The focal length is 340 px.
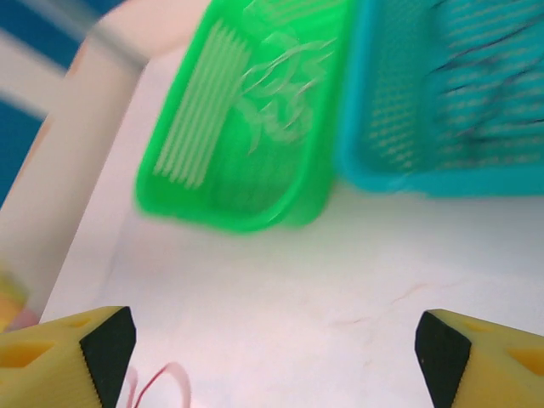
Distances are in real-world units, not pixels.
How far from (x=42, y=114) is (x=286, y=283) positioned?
26.53 inches

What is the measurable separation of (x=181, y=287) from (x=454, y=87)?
0.39 metres

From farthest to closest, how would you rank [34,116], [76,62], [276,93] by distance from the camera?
[76,62], [34,116], [276,93]

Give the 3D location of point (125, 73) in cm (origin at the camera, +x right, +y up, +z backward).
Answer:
(-36.9, 33.2, -84.4)

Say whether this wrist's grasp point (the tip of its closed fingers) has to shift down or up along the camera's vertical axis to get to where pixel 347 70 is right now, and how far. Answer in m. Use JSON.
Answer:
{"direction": "up", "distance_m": 0.140}

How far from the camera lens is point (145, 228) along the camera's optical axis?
55.4cm

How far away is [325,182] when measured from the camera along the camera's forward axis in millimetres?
321

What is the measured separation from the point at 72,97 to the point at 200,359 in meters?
0.67

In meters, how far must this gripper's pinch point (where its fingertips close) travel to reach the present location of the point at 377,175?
0.15

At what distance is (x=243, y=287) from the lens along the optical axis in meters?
0.38

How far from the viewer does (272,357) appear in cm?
33.0

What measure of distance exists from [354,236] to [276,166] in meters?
0.14

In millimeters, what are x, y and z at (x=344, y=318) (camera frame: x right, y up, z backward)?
(67, -103, -301)

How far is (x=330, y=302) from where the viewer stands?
1.035 feet

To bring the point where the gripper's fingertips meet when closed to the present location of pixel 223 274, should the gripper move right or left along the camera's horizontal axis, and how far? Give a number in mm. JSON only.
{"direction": "left", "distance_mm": 59}

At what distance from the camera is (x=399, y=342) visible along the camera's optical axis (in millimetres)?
268

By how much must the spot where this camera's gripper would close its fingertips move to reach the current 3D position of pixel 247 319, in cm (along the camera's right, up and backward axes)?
(-2.6, -9.2, -27.0)

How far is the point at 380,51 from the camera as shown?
27.6cm

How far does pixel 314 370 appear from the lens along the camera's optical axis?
30.1cm

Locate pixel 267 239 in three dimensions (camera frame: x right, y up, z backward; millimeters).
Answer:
(-4, -41, -389)

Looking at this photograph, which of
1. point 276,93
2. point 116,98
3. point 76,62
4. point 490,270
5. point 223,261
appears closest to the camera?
point 490,270

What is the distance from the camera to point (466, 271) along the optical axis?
25.8 centimetres

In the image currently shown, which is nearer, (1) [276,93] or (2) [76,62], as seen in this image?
(1) [276,93]

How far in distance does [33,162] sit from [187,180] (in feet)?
1.52

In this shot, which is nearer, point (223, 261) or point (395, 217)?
point (395, 217)

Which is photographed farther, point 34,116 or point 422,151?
point 34,116

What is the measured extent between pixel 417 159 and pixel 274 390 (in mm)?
254
